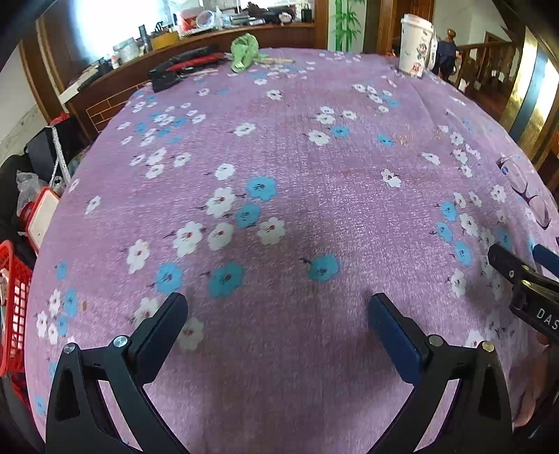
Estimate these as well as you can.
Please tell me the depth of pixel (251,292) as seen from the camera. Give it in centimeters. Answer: 12.2
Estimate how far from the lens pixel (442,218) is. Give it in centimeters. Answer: 14.3
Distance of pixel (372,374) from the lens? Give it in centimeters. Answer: 9.2
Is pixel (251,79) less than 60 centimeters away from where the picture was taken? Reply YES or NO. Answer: YES.
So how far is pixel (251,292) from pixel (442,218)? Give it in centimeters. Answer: 16.4
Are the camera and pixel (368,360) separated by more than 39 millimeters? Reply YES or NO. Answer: YES.
